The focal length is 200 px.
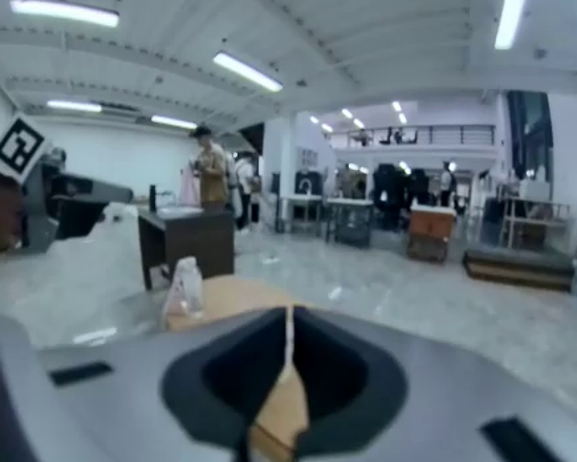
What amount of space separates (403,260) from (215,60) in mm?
3781

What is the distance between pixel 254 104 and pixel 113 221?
4970 millimetres

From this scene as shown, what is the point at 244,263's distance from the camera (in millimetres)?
2492

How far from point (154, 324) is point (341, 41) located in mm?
3588

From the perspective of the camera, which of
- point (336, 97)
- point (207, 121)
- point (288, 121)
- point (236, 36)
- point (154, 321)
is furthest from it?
point (207, 121)

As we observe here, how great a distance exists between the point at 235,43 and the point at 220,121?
10.622 ft

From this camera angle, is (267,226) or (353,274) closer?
(353,274)

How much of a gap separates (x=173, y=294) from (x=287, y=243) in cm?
279.3

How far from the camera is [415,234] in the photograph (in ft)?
8.543

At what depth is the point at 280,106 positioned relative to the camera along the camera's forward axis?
13.274 ft

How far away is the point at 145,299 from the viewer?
1512mm

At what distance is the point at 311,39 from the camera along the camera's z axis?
71.85 inches

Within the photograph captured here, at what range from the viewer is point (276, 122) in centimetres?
462.2

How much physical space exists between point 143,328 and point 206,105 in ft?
15.916

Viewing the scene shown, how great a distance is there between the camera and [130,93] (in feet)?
10.034

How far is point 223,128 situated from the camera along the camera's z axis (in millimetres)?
5192

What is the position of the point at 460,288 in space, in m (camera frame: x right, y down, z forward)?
(1.847, 0.663, 1.734)

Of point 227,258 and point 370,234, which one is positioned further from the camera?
point 370,234

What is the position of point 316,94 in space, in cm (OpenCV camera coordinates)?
(55.8, -271.0, 344.4)

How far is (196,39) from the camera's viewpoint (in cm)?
181.7

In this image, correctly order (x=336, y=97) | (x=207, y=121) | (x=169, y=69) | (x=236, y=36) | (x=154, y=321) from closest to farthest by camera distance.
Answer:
(x=154, y=321) < (x=236, y=36) < (x=169, y=69) < (x=336, y=97) < (x=207, y=121)

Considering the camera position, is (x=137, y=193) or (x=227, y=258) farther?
(x=137, y=193)

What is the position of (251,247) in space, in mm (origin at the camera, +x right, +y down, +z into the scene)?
(-592, 269, 3167)
